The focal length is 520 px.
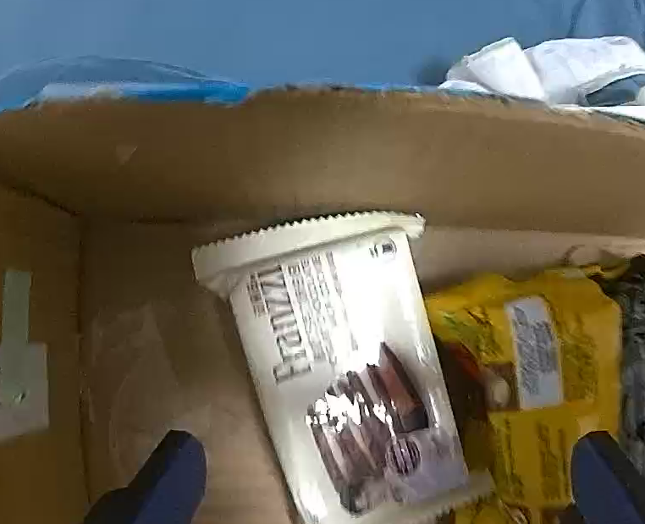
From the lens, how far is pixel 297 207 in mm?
180

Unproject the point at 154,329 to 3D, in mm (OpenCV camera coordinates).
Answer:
(-66, 25, 194)

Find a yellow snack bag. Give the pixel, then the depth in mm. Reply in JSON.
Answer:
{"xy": [535, 394], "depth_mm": 159}

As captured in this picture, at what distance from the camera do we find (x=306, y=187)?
157 millimetres

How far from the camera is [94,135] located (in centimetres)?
11.4

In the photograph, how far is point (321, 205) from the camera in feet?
0.578

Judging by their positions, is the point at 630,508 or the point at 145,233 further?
the point at 145,233

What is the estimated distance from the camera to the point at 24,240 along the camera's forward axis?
14.7cm

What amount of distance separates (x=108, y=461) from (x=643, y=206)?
0.226 metres

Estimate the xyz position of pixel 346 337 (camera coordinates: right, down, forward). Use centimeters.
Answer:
(0.8, 2.5, 17.2)

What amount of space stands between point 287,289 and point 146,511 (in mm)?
99

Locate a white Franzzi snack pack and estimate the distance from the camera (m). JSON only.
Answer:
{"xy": [349, 377], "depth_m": 0.171}

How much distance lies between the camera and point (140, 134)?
11.6 centimetres

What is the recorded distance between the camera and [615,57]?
483 millimetres

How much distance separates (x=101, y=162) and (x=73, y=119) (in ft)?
0.092

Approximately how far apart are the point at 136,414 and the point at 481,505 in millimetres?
141

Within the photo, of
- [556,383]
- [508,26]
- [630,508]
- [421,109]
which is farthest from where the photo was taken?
[508,26]

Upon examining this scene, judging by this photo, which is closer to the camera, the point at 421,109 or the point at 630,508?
the point at 630,508

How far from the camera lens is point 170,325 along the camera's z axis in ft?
0.638
